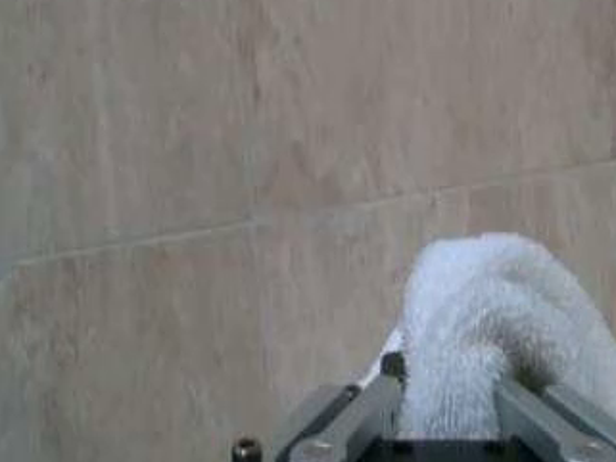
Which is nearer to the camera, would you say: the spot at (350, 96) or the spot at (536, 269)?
the spot at (536, 269)
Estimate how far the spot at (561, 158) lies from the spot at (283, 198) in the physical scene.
12.8 cm
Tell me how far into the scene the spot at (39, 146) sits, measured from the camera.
29.6 cm
